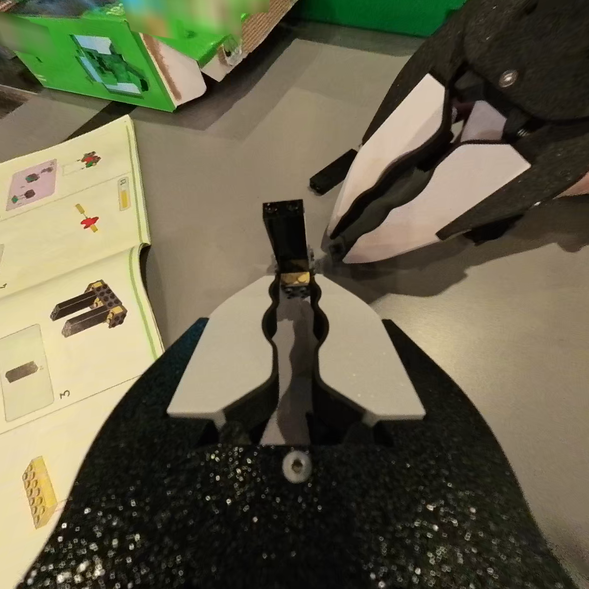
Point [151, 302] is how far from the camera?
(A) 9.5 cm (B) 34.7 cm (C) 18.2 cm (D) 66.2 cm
(C)
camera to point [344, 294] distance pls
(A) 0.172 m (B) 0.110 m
(B)
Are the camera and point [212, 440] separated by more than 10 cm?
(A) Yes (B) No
(B)
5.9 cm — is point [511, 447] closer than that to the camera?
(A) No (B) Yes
(A)
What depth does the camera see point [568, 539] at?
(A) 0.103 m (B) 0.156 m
(A)
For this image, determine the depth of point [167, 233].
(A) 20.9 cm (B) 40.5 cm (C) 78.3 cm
(A)
